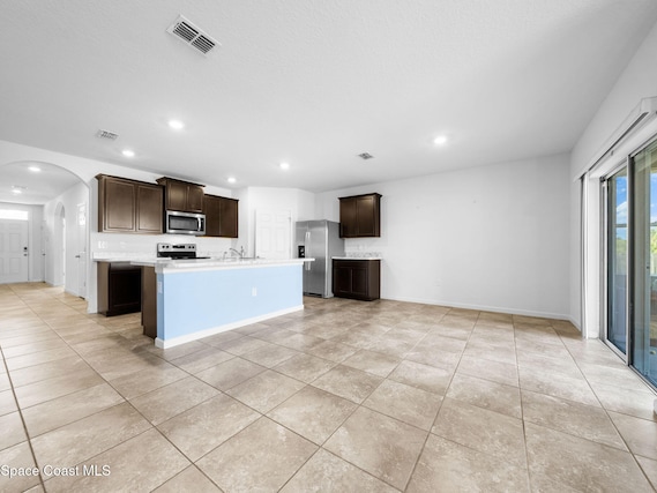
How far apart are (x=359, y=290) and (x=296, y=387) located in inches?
154

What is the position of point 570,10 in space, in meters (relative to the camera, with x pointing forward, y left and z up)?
(1.73, -1.53, 1.49)

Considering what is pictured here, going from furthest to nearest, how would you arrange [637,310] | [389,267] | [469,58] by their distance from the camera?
[389,267]
[637,310]
[469,58]

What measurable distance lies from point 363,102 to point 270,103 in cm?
96

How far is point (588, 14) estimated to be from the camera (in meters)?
1.76

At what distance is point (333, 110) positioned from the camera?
293cm

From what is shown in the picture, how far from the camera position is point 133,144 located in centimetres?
380

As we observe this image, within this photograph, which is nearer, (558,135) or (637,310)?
(637,310)

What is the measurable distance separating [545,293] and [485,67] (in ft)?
12.5

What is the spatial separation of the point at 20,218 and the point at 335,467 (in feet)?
40.9

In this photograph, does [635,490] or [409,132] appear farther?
[409,132]

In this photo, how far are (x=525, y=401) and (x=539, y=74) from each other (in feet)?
8.76

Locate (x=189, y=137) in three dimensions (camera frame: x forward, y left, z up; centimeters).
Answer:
(360, 189, 147)

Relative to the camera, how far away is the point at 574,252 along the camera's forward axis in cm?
395

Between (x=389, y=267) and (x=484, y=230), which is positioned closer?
(x=484, y=230)

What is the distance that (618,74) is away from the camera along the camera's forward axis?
2.38 metres

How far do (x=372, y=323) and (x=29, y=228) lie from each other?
1156 centimetres

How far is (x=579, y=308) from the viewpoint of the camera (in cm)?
374

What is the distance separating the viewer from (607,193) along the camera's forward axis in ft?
10.8

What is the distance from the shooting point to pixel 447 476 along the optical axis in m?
1.31

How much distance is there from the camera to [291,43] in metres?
1.95

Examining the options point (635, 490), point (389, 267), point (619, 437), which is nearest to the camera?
point (635, 490)

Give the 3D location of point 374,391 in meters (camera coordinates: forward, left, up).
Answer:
(2.06, -0.35, -1.11)
